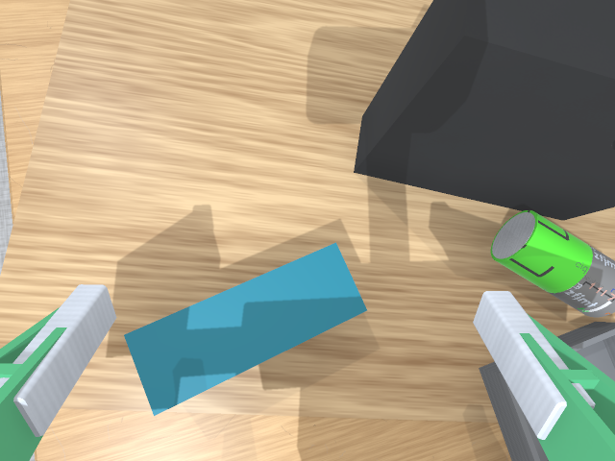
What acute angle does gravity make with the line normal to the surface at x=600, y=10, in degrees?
0
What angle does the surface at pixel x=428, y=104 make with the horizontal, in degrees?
90
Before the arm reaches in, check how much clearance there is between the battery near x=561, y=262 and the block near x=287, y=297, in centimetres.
8.7
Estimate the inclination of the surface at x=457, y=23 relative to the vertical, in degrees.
0
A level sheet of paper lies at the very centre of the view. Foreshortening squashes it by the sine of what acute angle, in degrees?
75
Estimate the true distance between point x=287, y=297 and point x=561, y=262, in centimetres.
14.1
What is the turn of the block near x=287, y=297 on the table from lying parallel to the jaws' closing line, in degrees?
25
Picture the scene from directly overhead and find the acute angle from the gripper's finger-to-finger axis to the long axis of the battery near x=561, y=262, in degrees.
29
